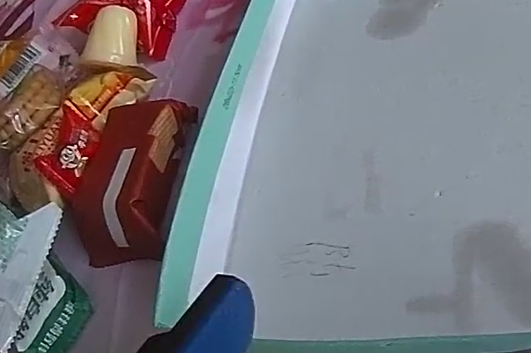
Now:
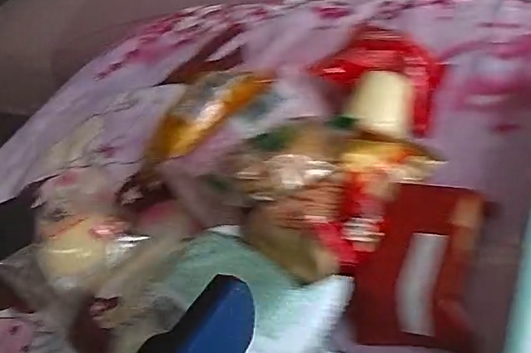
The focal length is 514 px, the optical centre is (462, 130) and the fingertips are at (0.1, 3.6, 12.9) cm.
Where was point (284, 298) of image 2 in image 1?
[1, 230]
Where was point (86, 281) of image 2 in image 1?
out of view
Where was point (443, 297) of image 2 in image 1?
[134, 206]
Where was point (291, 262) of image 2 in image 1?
[34, 201]
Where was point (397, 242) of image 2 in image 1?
[104, 162]
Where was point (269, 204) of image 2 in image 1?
[14, 152]
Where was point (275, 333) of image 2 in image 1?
out of view
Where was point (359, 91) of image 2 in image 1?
[94, 30]
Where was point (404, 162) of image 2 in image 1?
[126, 87]
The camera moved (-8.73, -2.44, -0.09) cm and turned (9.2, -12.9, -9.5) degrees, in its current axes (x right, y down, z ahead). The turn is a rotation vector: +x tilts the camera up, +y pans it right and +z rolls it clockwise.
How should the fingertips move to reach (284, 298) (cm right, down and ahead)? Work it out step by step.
Match in image 1: (1, 230)
Lens distortion: too large to triangulate
Depth by eye ≈ 17.0 cm
Right of the camera ≈ -6.4 cm
Down from the camera ≈ 6.0 cm
From the fingertips = (right, down, depth) − fingertips = (-6.4, 6.0, 17.0) − (0.1, 3.6, 12.9) = (-6.5, 2.4, 4.1) cm
Is that point where the fingertips would close? no
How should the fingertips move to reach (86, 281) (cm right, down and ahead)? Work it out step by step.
Match in image 1: out of view, so can't triangulate
Depth by eye ≈ 22.2 cm
Right of the camera ≈ -21.2 cm
Down from the camera ≈ 8.5 cm
From the fingertips = (right, down, depth) − fingertips = (-21.2, 8.5, 22.2) − (0.1, 3.6, 12.9) = (-21.3, 4.9, 9.3) cm
Is that point where the fingertips would close? no
